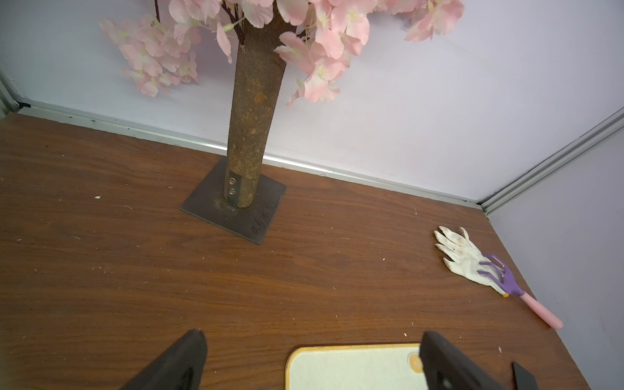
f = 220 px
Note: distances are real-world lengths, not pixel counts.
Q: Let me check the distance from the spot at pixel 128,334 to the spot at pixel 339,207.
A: Roughly 14.8 inches.
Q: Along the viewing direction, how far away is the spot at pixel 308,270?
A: Roughly 14.6 inches.
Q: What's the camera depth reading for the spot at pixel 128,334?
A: Roughly 10.0 inches.
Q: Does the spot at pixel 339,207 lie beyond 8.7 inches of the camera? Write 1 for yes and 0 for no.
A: 1
